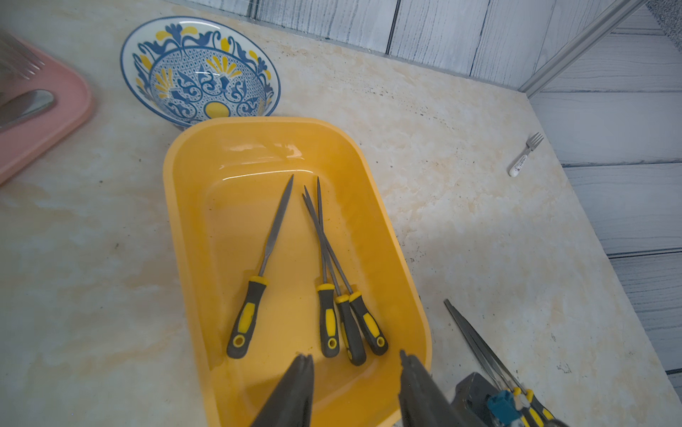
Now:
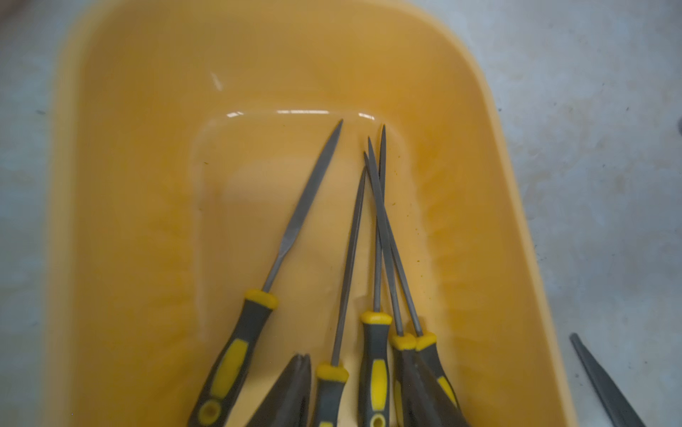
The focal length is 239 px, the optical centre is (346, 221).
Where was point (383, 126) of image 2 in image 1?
[317, 177]
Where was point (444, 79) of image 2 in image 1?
[345, 156]
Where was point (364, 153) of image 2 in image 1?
[303, 194]
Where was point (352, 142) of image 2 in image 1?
[299, 189]
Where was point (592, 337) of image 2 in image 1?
[458, 301]
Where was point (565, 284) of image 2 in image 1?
[438, 269]
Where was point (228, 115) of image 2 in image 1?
[223, 179]
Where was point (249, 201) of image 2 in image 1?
[238, 225]
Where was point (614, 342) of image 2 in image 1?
[473, 303]
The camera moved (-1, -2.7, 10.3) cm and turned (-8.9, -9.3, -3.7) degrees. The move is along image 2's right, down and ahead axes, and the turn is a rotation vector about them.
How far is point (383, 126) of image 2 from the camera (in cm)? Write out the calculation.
Same point in image 1: (317, 177)
Lens distortion: small
Corrected for the turn = (317, 177) rotated by (8.9, 9.3, 3.7) degrees = (360, 137)
Shift in x = 360 - 383 = -23 px
Pixels from centre = 360 - 346 = 14 px
Depth = (focal length * move right - pixels from centre * move ahead) / shift = (239 * (-1) - 14 * 10.3) / (-23) = (-239 - 144.2) / (-23) = -383.2 / (-23) = 16.7 cm
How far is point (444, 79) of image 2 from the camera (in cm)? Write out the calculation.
Same point in image 1: (345, 156)
Lens distortion: small, but non-square pixels can throw off triangulation
Estimated depth ~ 12.9 cm
